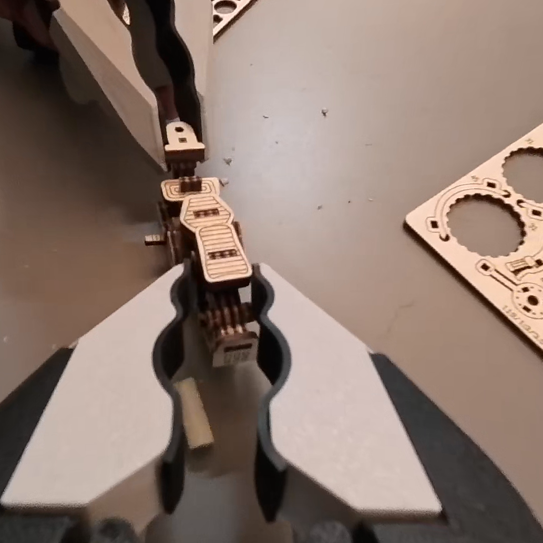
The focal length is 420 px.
Weighing the spot at pixel (x=168, y=163) against the spot at pixel (x=248, y=61) for camera distance, the nearer is the spot at pixel (x=168, y=163).
Relative to the camera, the spot at pixel (x=74, y=213) sits at a depth of 20cm.
The spot at pixel (x=469, y=86) has a depth from the camera of 25cm.
Measured from the camera, the spot at pixel (x=455, y=199) sits behind the spot at pixel (x=318, y=345) by 11cm.
The depth of the spot at pixel (x=173, y=321) is 10cm.
